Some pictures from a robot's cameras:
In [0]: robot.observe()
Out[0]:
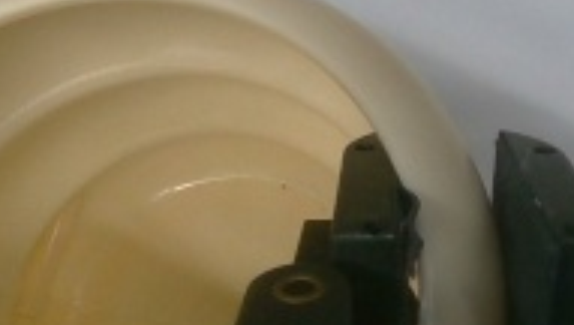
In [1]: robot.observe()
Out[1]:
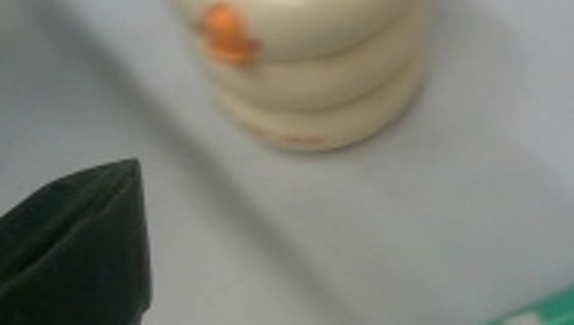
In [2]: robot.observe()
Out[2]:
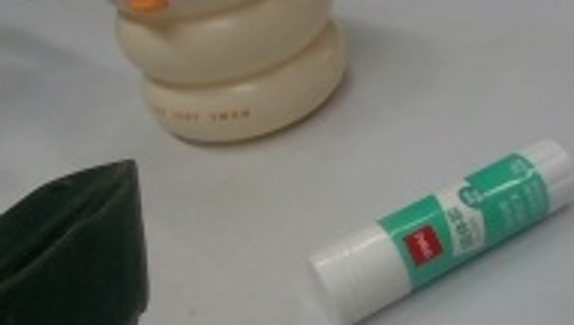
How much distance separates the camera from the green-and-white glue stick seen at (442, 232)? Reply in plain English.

Approximately 204 millimeters.

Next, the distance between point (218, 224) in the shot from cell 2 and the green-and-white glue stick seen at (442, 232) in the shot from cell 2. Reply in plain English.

Around 102 millimeters, point to point.

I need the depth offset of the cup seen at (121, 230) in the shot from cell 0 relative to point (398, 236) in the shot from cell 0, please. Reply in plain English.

The gap is 96 millimeters.

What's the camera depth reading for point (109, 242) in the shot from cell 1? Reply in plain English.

I'd say 79 millimeters.

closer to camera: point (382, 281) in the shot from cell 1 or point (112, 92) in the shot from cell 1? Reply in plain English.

The closer one is point (382, 281) in the shot from cell 1.

